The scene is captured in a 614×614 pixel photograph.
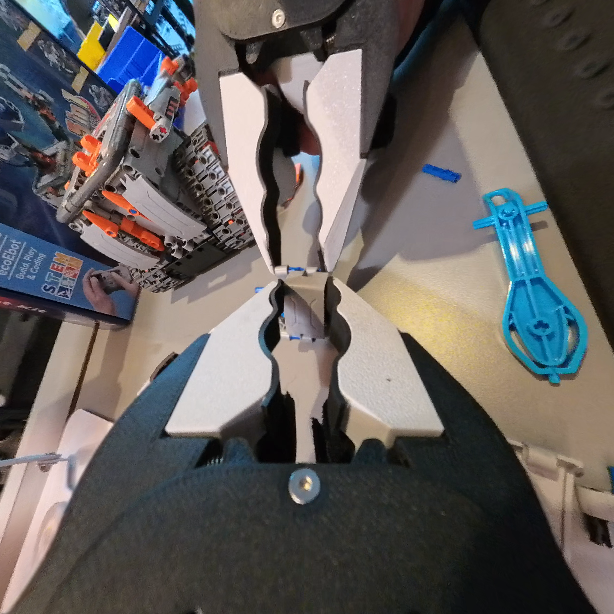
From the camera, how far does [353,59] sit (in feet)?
0.355

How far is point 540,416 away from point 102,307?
39.3 cm

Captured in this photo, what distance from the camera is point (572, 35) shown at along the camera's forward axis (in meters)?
0.125

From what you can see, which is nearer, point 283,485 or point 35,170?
point 283,485

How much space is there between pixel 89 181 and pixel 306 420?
0.206 metres

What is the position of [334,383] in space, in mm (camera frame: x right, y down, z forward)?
(8, 22, 74)

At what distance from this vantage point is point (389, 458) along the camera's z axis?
64 mm

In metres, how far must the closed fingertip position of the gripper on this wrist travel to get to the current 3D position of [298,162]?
0.153

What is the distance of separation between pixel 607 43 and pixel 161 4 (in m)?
3.566

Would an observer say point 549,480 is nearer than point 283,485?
No

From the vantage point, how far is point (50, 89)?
0.969 ft

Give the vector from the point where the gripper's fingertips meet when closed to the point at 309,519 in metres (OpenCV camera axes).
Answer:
(0.000, 0.052, -0.107)

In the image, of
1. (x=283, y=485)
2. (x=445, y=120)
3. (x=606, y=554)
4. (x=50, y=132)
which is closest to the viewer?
(x=283, y=485)

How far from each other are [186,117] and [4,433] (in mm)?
2200

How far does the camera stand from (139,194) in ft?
0.571

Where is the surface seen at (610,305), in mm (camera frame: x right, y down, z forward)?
(116, -1, 99)

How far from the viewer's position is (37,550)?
26.7 centimetres

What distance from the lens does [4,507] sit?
14.44 inches

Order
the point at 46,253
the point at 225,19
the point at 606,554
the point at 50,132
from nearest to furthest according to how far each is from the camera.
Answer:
the point at 606,554, the point at 225,19, the point at 46,253, the point at 50,132

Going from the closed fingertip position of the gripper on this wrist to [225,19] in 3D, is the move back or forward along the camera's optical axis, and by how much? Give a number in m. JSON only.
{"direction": "back", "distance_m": 0.037}

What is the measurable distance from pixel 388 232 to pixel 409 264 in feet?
0.093

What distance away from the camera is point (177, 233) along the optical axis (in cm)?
20.2

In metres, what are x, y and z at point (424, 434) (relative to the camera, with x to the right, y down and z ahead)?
(0.028, 0.031, 0.062)

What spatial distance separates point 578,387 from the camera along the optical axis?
0.334 ft

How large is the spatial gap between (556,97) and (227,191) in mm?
194

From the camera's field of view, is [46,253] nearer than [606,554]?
No

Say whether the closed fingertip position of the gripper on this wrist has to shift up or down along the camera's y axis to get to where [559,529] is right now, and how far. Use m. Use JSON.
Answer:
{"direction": "down", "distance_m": 0.095}
